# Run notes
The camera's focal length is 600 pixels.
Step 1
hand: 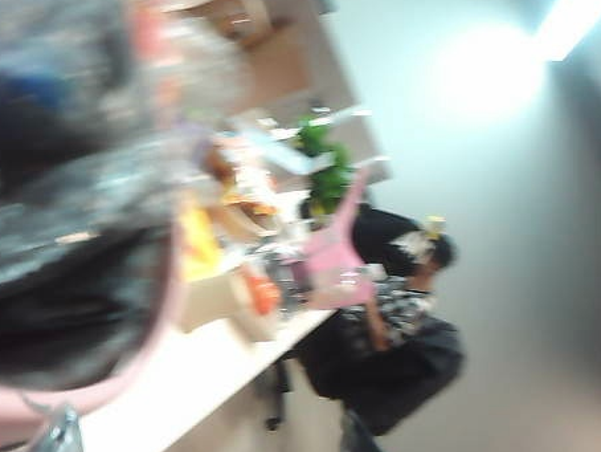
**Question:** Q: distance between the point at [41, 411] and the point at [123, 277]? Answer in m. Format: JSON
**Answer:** {"estimate_m": 0.08}

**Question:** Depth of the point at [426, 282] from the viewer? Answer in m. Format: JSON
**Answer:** {"estimate_m": 3.03}

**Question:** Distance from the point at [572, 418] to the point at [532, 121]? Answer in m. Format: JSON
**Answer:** {"estimate_m": 2.29}

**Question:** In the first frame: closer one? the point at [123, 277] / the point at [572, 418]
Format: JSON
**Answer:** {"estimate": "point at [123, 277]"}

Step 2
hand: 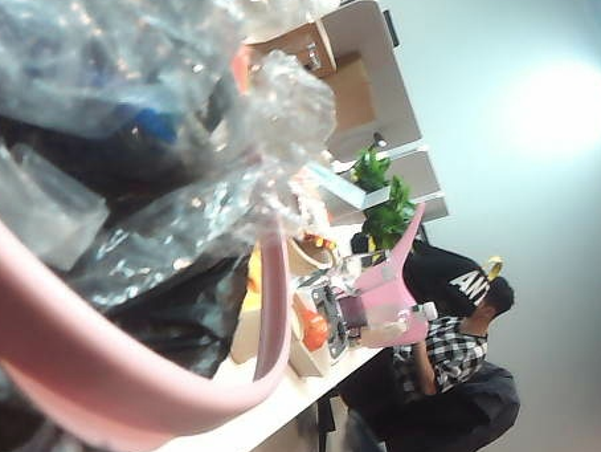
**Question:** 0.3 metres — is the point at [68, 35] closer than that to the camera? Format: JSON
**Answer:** {"estimate": true}

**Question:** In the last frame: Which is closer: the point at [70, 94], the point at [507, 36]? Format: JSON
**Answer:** {"estimate": "point at [70, 94]"}

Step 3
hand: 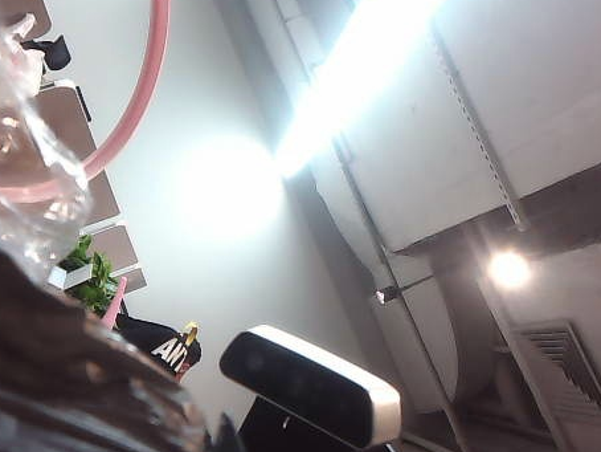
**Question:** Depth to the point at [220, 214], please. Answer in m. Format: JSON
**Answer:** {"estimate_m": 5.00}

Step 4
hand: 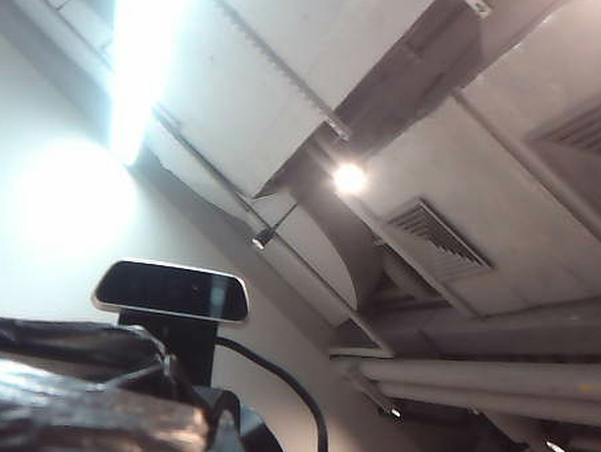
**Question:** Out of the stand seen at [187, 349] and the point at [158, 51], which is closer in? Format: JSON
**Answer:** {"estimate": "stand seen at [187, 349]"}

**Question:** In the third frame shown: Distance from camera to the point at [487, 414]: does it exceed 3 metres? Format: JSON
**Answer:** {"estimate": true}

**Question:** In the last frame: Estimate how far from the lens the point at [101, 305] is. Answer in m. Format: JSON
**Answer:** {"estimate_m": 0.27}

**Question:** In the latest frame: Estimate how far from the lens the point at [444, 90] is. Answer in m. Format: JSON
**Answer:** {"estimate_m": 3.00}

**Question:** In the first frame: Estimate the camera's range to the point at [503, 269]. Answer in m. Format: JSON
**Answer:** {"estimate_m": 4.83}

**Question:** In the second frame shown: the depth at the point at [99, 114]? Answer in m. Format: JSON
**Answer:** {"estimate_m": 0.16}

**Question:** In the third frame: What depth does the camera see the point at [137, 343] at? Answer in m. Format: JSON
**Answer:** {"estimate_m": 1.98}

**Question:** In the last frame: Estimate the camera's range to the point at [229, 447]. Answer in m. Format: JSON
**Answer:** {"estimate_m": 0.09}

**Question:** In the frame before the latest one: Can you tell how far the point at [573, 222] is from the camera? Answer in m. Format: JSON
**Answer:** {"estimate_m": 3.26}

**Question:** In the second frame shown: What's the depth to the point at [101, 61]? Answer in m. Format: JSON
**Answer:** {"estimate_m": 0.14}

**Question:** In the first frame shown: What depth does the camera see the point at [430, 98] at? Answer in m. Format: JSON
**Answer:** {"estimate_m": 4.81}

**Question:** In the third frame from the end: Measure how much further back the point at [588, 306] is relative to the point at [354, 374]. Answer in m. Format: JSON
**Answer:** {"estimate_m": 1.40}

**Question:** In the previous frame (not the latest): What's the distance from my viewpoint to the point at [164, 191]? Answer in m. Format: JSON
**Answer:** {"estimate_m": 4.89}

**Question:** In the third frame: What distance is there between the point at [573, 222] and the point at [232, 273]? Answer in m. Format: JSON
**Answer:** {"estimate_m": 2.65}

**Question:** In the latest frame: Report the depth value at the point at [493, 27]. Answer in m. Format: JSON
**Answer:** {"estimate_m": 2.78}

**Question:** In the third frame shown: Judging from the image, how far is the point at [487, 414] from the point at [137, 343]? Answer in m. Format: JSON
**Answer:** {"estimate_m": 3.74}

